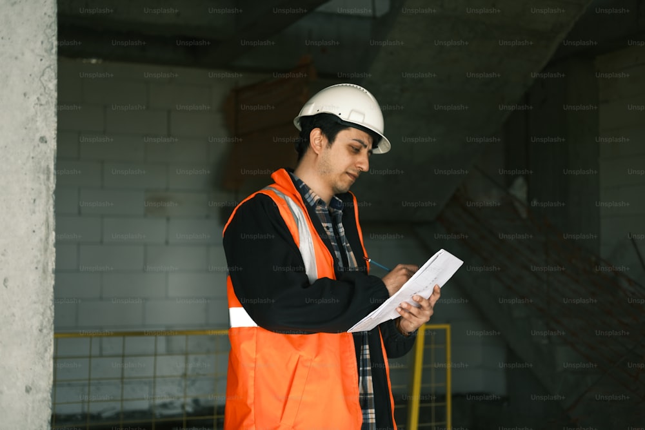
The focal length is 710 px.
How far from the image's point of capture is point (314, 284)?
221 centimetres

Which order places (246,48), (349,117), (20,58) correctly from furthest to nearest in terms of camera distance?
1. (246,48)
2. (349,117)
3. (20,58)

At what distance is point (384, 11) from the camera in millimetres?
7746

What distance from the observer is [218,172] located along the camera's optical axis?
7.55 m

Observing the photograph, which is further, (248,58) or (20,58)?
(248,58)

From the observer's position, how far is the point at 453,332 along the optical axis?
8.33 meters

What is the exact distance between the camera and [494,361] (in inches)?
329

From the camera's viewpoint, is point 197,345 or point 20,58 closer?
point 20,58

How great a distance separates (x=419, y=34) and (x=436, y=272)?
11.3 ft

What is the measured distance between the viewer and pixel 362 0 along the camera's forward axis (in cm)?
767

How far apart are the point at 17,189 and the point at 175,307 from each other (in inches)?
221

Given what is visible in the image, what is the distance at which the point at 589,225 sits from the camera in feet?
24.8

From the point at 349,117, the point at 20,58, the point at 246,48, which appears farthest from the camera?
the point at 246,48

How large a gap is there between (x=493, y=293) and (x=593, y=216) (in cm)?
150

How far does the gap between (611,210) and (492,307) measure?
1.70m

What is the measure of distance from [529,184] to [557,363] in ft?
8.06

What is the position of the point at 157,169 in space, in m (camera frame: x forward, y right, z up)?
(7.39, -1.72, 0.48)

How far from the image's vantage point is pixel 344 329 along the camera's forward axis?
2.24 metres

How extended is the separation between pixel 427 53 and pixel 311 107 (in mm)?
3007

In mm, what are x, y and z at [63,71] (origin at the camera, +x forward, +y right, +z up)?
(7047, -2575, 1430)

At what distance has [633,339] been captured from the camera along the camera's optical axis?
20.4ft

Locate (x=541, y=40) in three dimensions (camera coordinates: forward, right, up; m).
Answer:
(5.61, 1.73, 1.38)

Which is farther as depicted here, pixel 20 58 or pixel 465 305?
pixel 465 305
